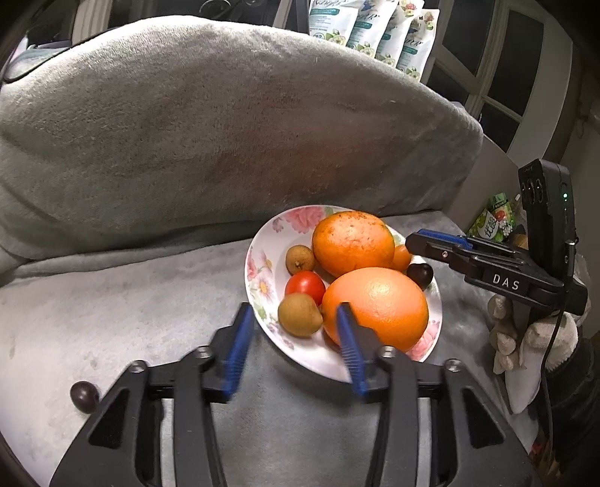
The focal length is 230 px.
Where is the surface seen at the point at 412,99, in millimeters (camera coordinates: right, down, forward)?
(122, -155, 180)

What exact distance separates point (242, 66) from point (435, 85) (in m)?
1.565

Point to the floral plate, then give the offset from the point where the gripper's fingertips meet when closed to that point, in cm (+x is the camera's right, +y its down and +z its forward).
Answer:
[259,285], offset (-2.6, -0.9, 3.2)

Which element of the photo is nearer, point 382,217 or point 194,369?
point 194,369

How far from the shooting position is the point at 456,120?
0.738ft

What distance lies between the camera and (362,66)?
141 mm

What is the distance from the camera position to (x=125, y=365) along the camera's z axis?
11.5 centimetres

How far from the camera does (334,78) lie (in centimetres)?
13.9

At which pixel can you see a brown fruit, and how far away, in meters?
(299, 258), 0.186 meters

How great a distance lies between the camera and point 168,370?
6.7cm

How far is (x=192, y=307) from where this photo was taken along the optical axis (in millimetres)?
162

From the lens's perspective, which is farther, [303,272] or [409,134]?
[409,134]

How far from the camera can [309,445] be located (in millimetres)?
110

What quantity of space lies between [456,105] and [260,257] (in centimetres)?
41.1

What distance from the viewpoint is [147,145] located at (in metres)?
0.115

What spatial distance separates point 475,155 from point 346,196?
0.922 feet

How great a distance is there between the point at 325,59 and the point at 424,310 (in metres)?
0.189

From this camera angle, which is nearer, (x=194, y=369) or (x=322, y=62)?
(x=194, y=369)

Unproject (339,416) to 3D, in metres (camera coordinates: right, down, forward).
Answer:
(0.031, 0.117, 0.127)

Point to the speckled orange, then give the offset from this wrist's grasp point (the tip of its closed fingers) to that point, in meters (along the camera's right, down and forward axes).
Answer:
(351, 241), offset (0.042, -0.040, 0.039)

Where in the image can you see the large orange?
(379, 304)

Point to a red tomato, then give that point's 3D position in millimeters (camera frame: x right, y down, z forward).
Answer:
(305, 285), at (7, 27, 167)
